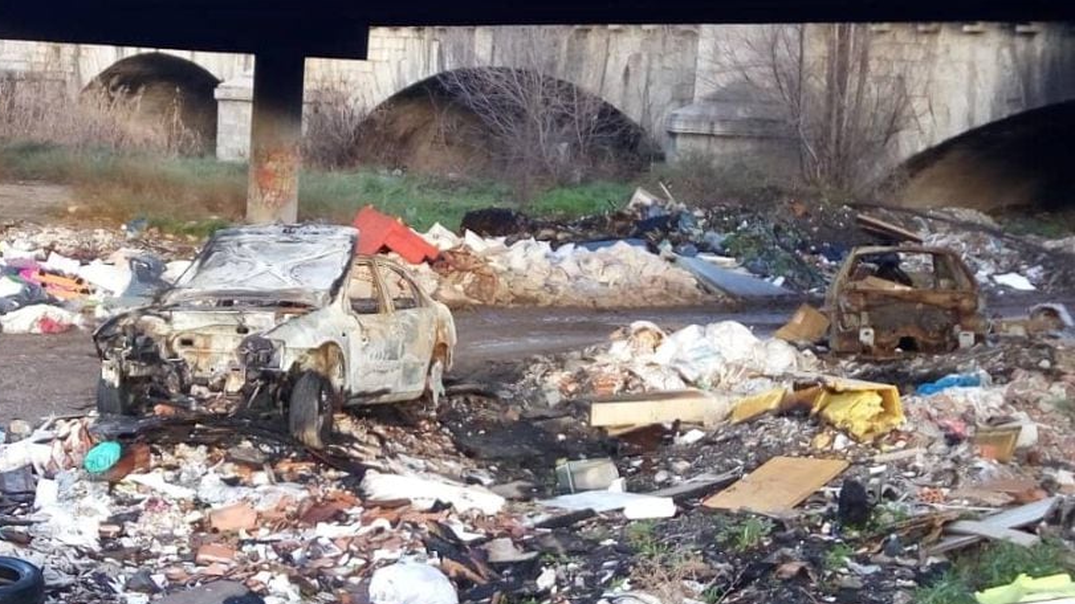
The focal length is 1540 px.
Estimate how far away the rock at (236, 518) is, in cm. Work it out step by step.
Edges: (209, 523), (258, 514)
Physical span ~ 34.4 cm
Apparent span = sqrt((258 - 209)**2 + (523 - 514)**2) = 50 px
Depth = focal length * physical span / apparent span = 1540 * 34.4 / 50 = 1059.5 cm
